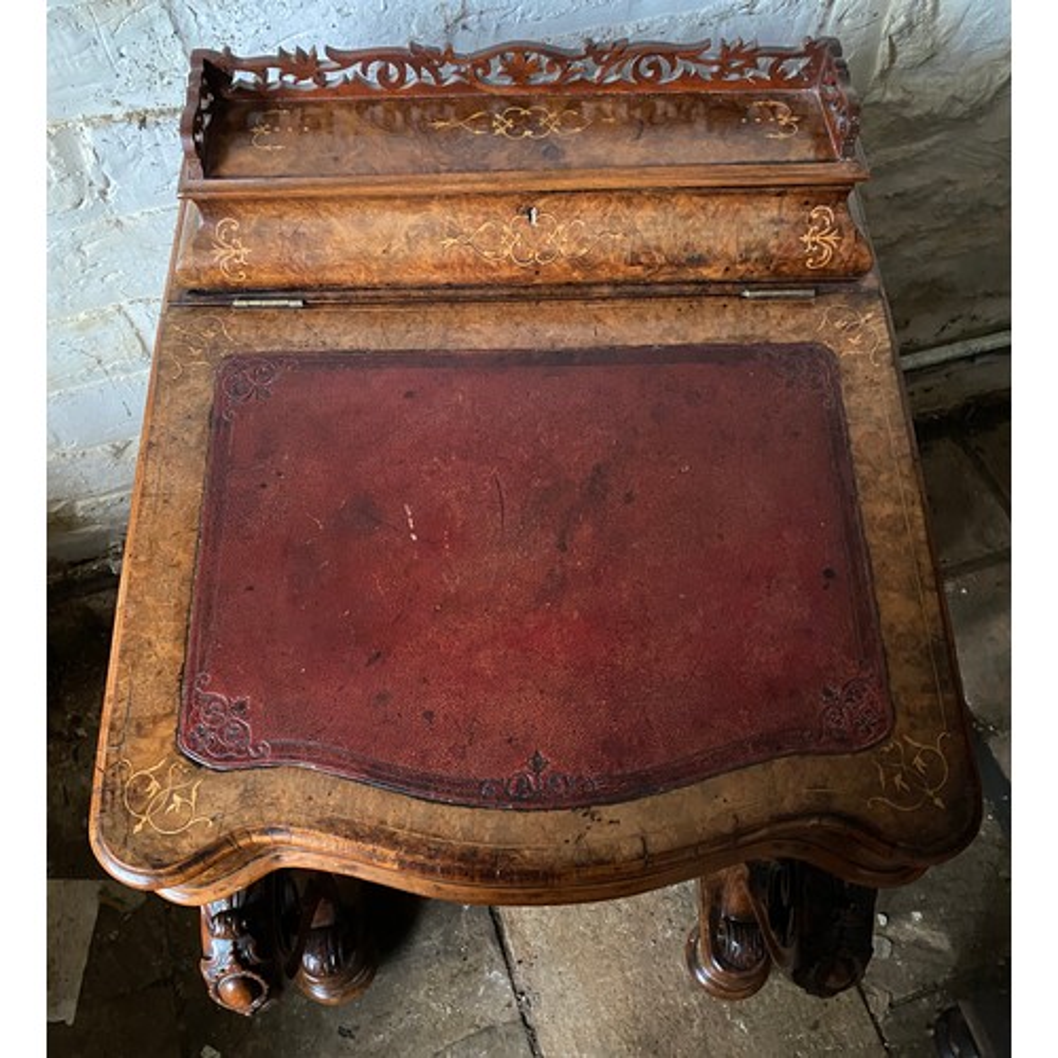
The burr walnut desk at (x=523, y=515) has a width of 54.7 centimeters.
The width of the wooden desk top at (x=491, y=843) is 53.8 centimeters.
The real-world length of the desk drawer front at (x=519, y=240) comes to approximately 48.5 centimeters.
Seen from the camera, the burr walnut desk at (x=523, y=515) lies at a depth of 115.6 centimeters.
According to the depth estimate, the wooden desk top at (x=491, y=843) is 106.4 centimeters from the camera.
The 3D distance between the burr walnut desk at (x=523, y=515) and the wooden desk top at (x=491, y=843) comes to 22.8 centimeters.
